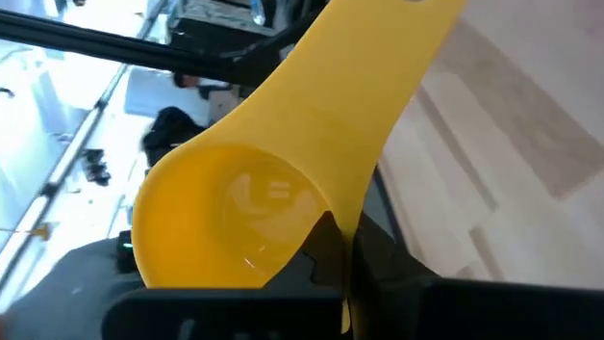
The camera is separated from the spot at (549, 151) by 0.24 meters.
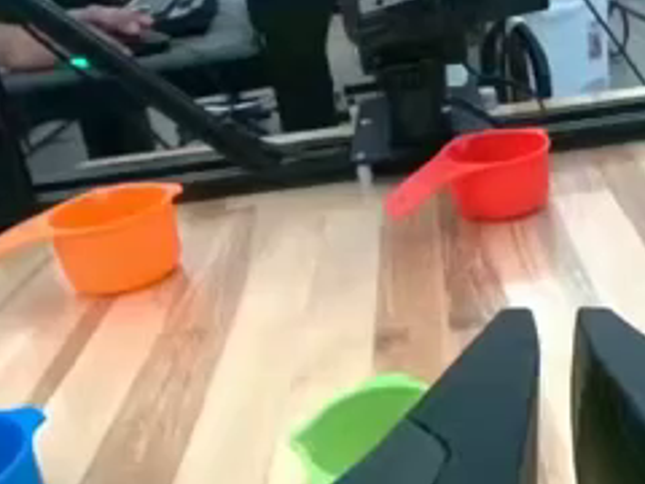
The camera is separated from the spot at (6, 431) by 0.39 meters.
